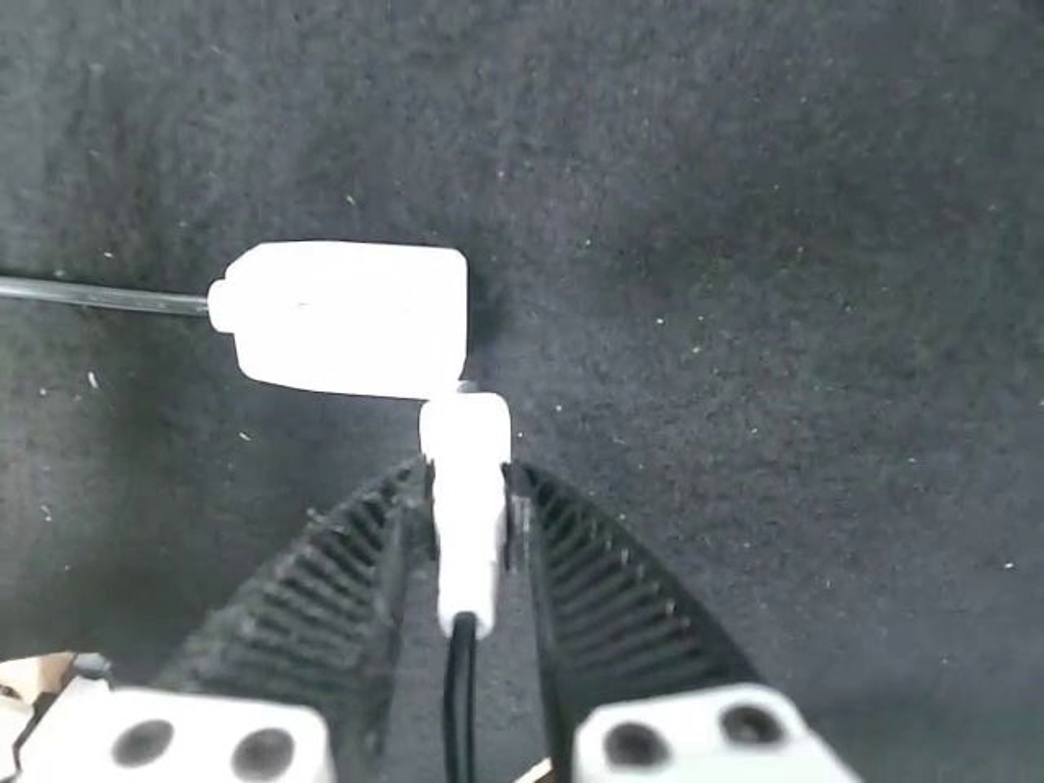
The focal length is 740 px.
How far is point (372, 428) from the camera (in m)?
0.187
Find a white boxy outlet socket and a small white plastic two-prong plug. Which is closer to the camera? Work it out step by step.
White boxy outlet socket: at (346, 318), depth: about 15.2 cm
Small white plastic two-prong plug: at (465, 437), depth: about 12.3 cm
Depths: 12.3 < 15.2
Closer to the camera: small white plastic two-prong plug
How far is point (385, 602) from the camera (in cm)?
9.5
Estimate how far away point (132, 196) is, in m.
0.163
